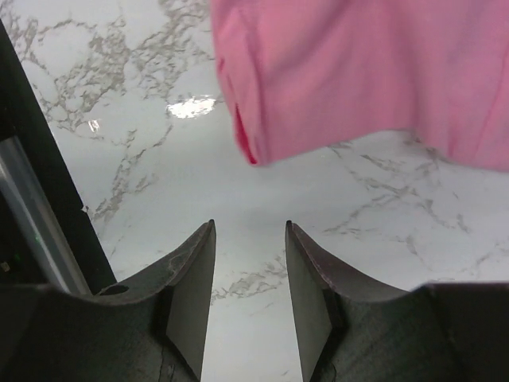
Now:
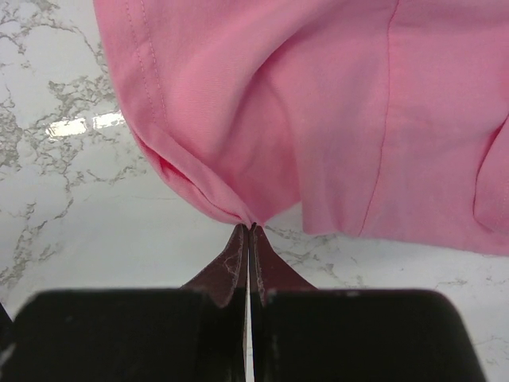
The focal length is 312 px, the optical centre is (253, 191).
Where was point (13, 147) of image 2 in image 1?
[120, 70]
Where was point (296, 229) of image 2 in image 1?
[396, 159]
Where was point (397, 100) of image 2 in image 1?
out of view
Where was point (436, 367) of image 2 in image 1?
on the gripper
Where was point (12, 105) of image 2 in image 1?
[122, 24]
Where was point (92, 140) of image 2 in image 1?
[196, 60]
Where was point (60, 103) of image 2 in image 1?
[168, 19]
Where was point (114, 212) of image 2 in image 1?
[212, 140]
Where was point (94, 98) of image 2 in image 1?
[201, 13]
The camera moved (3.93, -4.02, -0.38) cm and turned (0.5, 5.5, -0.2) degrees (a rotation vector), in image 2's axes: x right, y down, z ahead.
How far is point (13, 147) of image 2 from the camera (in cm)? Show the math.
In image 1: (120, 70)
Lens distortion: small
Corrected for the turn = (120, 70) rotated by (-0.5, -5.5, 0.2) degrees = (84, 67)
Parallax in y = 67 - 147 = -80 px
Pixels from centre = 67 - 191 = -124 px
Depth = (focal length · move down - pixels from centre · move ahead) / parallax = (312 · (-4.02) - (-124) · (-0.38)) / (-80) = (-1254.24 - 47.12) / (-80) = -1301.36 / (-80) = 16.3 cm
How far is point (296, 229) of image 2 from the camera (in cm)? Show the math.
In image 1: (396, 159)
Lens distortion: small
Corrected for the turn = (396, 159) rotated by (-0.5, -5.5, 0.2) degrees = (361, 163)
Parallax in y = 163 - 229 = -66 px
Pixels from centre = 163 - 191 = -28 px
Depth = (focal length · move down - pixels from centre · move ahead) / parallax = (312 · (-4.02) - (-28) · (-0.38)) / (-66) = (-1254.24 - 10.64) / (-66) = -1264.88 / (-66) = 19.2 cm
